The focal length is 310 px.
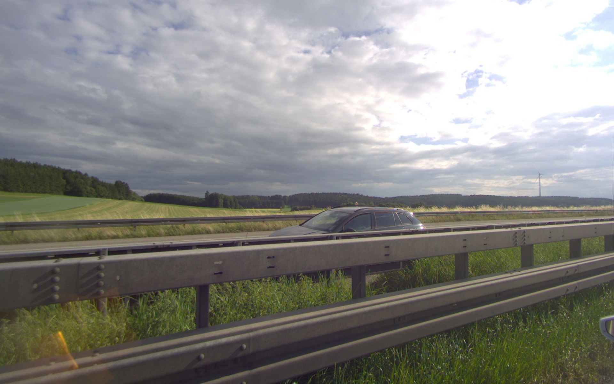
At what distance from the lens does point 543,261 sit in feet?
13.4

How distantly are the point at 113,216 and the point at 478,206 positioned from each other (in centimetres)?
2736

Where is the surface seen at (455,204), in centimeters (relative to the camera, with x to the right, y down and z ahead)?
(1256, 85, 2709)

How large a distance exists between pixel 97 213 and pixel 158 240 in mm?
4098

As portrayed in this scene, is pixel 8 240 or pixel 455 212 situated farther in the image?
pixel 455 212

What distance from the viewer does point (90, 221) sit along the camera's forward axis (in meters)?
12.9

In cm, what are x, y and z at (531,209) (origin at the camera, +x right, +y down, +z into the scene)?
(2171, 137, 3073)

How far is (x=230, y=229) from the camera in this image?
50.8 feet

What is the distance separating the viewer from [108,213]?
14.0 m

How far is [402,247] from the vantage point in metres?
8.08

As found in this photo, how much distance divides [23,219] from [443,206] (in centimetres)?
2473

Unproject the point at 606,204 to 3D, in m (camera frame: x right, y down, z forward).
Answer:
(37.84, 1.26, 40.07)

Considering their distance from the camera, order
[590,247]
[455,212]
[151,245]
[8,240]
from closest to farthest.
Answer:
[590,247]
[151,245]
[8,240]
[455,212]

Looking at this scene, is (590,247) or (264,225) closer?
(590,247)

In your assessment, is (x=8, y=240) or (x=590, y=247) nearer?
(x=590, y=247)

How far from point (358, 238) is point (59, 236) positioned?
1258cm

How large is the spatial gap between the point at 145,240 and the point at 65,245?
7.42ft

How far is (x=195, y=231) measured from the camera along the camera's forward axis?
14624mm

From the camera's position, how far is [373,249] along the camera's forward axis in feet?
25.9

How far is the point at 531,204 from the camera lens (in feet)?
110

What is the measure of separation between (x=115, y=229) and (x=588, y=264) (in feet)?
48.7

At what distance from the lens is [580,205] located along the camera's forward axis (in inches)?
1423

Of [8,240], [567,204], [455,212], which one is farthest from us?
[567,204]
